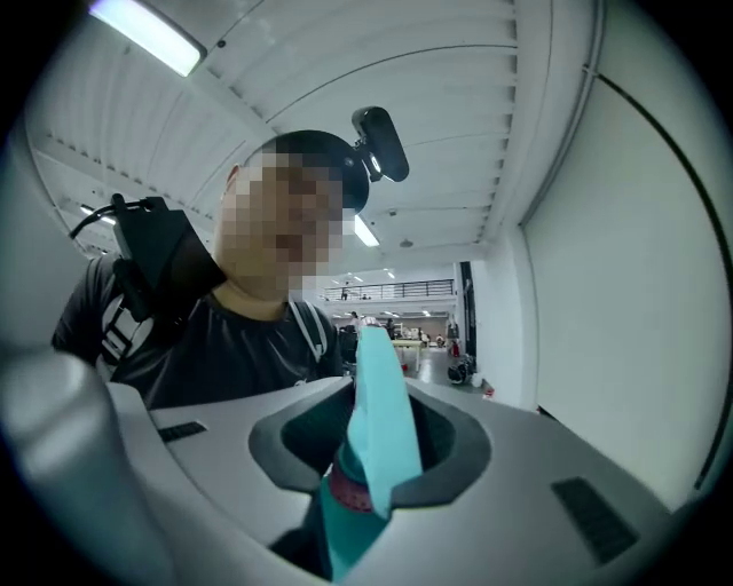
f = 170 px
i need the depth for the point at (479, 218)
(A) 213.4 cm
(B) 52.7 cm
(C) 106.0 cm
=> A
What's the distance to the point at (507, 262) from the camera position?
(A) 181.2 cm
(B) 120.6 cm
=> A
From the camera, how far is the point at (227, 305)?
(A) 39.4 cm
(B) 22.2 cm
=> B
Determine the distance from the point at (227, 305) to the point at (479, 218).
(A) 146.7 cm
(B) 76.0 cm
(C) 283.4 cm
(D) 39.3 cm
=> C
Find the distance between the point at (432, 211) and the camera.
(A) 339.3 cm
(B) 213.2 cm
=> B
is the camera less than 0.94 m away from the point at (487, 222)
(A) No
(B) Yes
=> A
